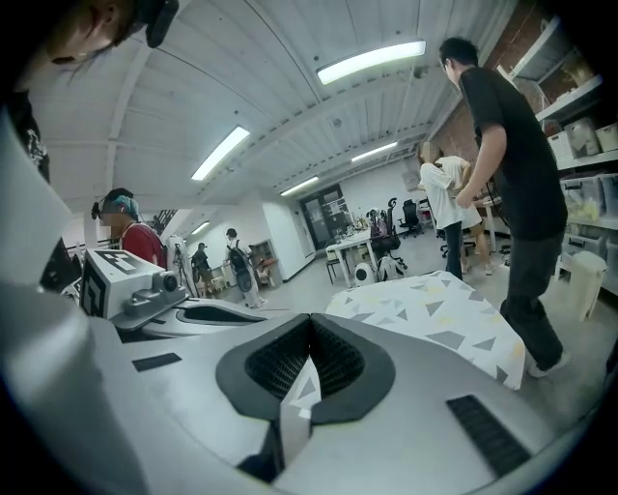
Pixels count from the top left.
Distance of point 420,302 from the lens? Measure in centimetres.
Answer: 49.1
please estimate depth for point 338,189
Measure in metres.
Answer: 4.622
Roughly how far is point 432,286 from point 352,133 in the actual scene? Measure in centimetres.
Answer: 328.9
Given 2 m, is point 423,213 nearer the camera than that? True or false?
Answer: false
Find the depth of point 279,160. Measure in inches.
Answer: 116.4
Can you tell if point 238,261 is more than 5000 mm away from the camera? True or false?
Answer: false
